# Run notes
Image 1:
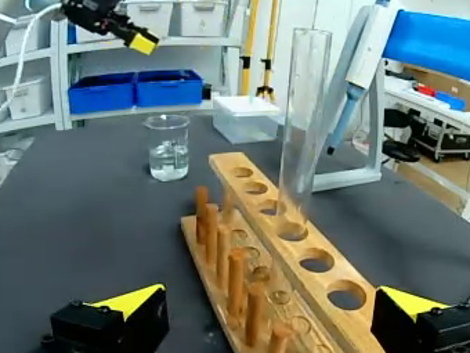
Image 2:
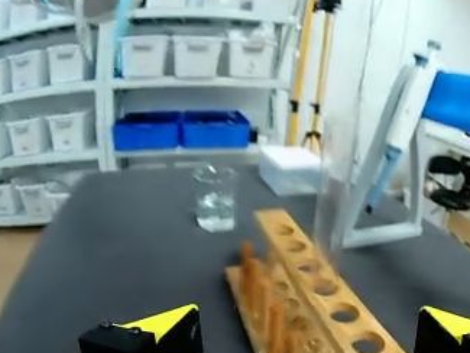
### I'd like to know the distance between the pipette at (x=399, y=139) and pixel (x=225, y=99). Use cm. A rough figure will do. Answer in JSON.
{"result_cm": 213}

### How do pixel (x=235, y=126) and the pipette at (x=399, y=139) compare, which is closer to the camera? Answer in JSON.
{"result": "pipette at (x=399, y=139)"}

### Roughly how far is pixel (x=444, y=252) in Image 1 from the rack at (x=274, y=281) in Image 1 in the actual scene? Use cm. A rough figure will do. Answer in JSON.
{"result_cm": 22}

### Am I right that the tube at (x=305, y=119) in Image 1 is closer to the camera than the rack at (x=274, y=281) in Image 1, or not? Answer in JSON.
{"result": true}

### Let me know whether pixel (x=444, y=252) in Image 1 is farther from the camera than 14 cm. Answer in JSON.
{"result": true}

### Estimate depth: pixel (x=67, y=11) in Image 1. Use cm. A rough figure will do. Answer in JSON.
{"result_cm": 39}

